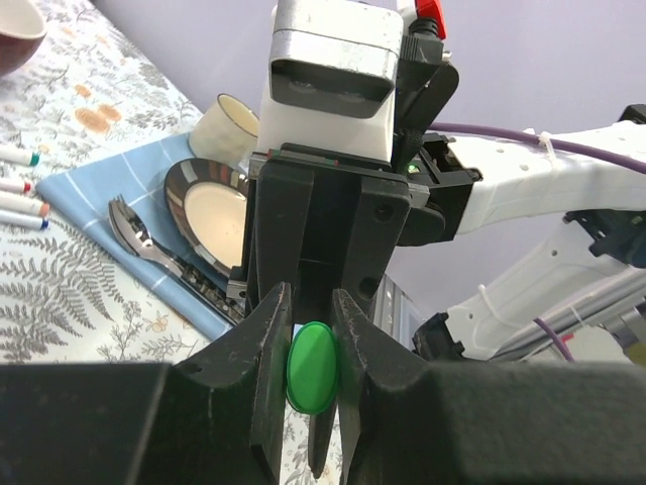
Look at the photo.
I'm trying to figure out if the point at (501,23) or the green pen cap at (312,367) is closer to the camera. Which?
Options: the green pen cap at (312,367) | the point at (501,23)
the green pen cap at (312,367)

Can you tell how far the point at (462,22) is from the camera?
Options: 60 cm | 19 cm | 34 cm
60 cm

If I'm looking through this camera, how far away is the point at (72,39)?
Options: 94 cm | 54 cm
54 cm

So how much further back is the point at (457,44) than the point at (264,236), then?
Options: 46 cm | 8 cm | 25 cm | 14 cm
46 cm

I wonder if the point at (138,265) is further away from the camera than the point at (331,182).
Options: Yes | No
Yes

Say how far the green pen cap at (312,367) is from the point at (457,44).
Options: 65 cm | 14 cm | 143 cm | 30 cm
65 cm

